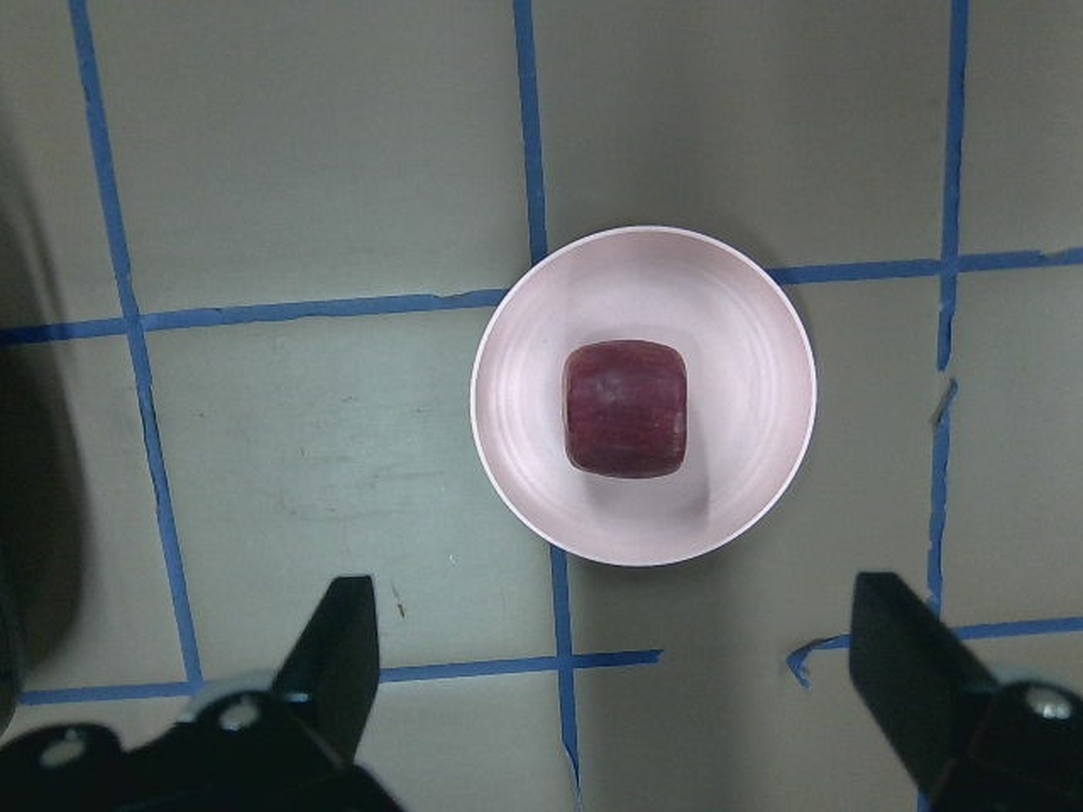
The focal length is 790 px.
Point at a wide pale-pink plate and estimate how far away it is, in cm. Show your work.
Location: (753, 408)
Endpoints: (487, 474), (799, 318)
Apparent size = sqrt((799 - 487)^2 + (474 - 318)^2) = 349 px
Real size ≈ 19.4 cm
Depth = focal length * real size / apparent size = 790 * 19.4 / 349 = 43.9 cm
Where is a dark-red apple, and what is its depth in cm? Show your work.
Location: (626, 408)
Endpoints: (625, 340), (625, 477)
Apparent size = 477 - 340 = 137 px
Real size ≈ 7.1 cm
Depth = focal length * real size / apparent size = 790 * 7.1 / 137 = 40.9 cm
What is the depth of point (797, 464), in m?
0.453
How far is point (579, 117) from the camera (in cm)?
43.8
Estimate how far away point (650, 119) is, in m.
0.439
